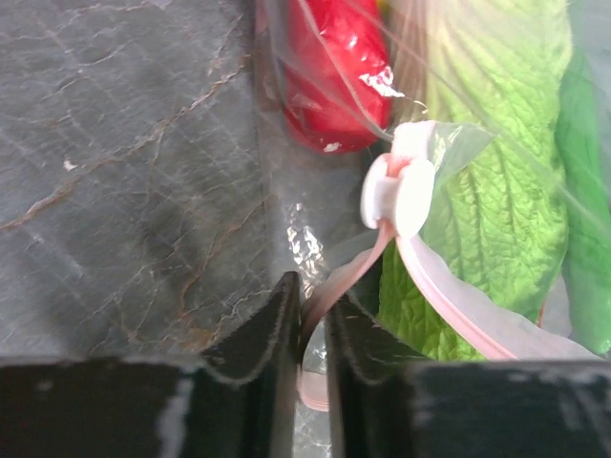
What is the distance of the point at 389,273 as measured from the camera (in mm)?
176

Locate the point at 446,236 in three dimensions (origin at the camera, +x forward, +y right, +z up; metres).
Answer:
(0.155, 0.053, -0.003)

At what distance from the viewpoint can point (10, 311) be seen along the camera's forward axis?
12.9 cm

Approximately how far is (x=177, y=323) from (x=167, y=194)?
4.9cm

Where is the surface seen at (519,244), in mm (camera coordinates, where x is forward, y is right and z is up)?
(155, 82, -6)

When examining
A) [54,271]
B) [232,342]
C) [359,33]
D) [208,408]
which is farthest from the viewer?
[359,33]

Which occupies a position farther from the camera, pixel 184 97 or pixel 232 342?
pixel 184 97

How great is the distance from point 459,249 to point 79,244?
13.5 cm

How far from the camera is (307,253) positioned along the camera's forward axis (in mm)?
184

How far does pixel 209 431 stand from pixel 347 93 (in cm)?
14.8

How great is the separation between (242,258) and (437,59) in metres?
0.114

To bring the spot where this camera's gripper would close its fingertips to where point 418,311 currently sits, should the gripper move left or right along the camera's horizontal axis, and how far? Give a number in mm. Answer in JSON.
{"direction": "right", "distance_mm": 41}

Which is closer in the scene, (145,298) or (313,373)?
(145,298)

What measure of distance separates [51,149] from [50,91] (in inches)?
0.82

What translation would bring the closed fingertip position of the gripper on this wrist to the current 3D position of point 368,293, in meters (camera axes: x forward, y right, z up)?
(0.043, 0.027, -0.011)

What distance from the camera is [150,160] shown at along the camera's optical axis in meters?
0.157

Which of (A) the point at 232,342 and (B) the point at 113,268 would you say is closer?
(A) the point at 232,342

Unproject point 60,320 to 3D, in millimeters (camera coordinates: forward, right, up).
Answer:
(135, -80, -30)

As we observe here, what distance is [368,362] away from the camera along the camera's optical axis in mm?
73

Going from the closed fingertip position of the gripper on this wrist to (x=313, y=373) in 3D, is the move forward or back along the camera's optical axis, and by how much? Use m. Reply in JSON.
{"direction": "forward", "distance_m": 0.027}

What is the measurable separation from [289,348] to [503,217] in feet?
0.366

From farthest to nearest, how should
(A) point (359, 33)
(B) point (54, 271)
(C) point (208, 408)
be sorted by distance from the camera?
(A) point (359, 33), (B) point (54, 271), (C) point (208, 408)

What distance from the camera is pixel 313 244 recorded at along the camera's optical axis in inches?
7.34

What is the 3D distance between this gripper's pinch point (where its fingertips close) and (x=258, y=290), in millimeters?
31

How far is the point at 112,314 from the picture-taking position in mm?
143

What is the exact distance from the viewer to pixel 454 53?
0.551ft

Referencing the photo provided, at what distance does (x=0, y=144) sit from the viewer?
13.5 cm
